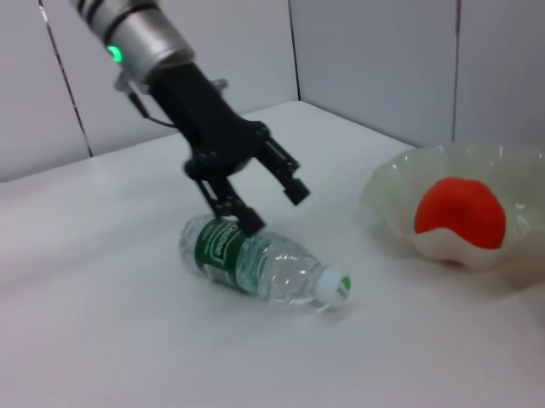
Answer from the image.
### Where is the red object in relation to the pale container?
The red object is in the pale bowl.

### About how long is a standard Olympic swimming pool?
50 metres

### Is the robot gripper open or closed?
It is open.

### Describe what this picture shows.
A robot arm with a black gripper reaches over a clear plastic bottle lying on a white surface, with a pale bowl holding a red and white object to the right.

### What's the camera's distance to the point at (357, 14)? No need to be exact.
0.77 metres

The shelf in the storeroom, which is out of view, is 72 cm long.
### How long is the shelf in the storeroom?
72 cm

